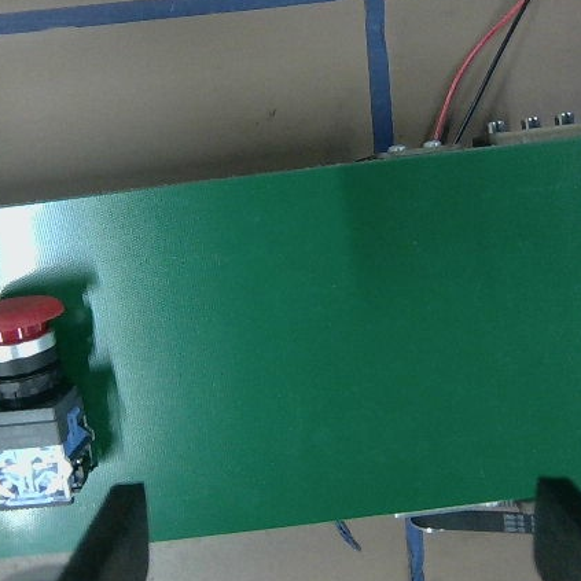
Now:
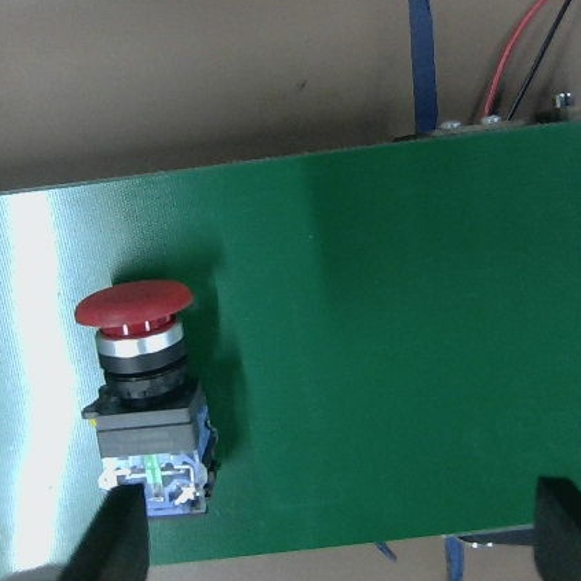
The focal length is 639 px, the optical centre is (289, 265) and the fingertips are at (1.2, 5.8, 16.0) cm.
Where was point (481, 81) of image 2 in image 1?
[432, 109]
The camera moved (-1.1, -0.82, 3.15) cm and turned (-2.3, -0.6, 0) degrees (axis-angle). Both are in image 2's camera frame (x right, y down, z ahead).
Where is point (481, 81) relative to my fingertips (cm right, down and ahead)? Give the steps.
In image 1: (432, 109)
Lens distortion: small
Corrected for the turn = (432, 109) rotated by (2.3, 0.6, 0) degrees = (441, 81)
Disparity in x = 441 − 481 = -40 px
Pixels from centre = 441 − 289 = 152 px
Depth = (focal length × move right − pixels from centre × move ahead) ÷ disparity = (639 × (-1.1) − 152 × 3.15) ÷ (-40) = (-702.9 − 478.8) ÷ (-40) = -1181.7 ÷ (-40) = 29.5 cm
Right of the camera = (x − centre x) × depth ÷ focal length = (481 − 289) × 29.5 ÷ 639 = 8.9 cm
Down from the camera = (y − centre y) × depth ÷ focal length = (81 − 265) × 29.5 ÷ 639 = -8.5 cm
From the fingertips = (right, down, depth) − fingertips = (8.9, -8.5, 29.5) − (1.2, 5.8, 16.0) = (7.7, -14.3, 13.5) cm
Between the fingers? no
